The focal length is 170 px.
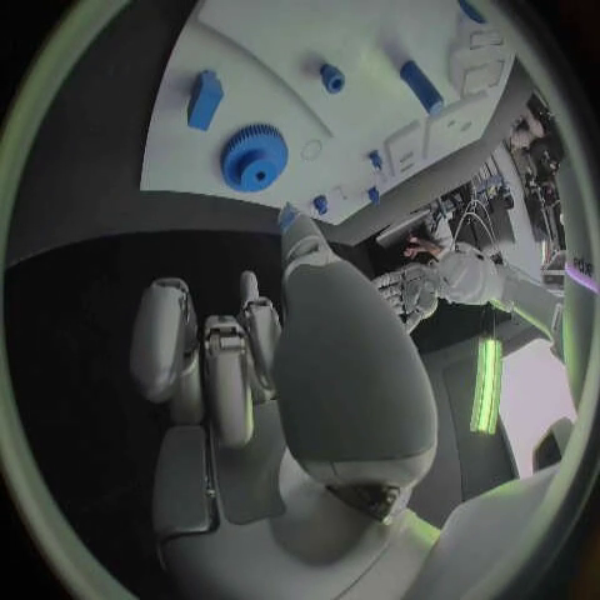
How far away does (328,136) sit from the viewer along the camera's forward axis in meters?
0.142

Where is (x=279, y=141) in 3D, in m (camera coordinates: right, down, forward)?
(-0.013, -0.105, 0.117)

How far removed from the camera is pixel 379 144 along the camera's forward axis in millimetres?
169

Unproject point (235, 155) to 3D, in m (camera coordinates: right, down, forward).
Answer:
(-0.047, -0.092, 0.111)

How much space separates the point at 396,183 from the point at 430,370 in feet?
10.030

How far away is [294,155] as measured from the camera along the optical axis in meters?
0.154

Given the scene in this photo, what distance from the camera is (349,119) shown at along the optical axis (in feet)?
0.405

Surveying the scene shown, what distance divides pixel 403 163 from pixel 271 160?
23.0 cm

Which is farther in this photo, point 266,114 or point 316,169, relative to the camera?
point 316,169

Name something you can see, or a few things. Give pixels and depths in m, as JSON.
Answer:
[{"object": "gear", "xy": [255, 155], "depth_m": 0.115}]

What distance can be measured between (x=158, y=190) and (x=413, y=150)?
330mm

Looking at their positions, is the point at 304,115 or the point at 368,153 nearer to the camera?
the point at 304,115

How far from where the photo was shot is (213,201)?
17.1 centimetres

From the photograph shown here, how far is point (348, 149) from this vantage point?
0.168 metres

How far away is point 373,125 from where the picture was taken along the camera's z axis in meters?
0.136

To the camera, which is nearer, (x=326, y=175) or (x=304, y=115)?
(x=304, y=115)

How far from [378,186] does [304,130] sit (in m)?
0.224

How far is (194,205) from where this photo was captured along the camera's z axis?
0.527 ft
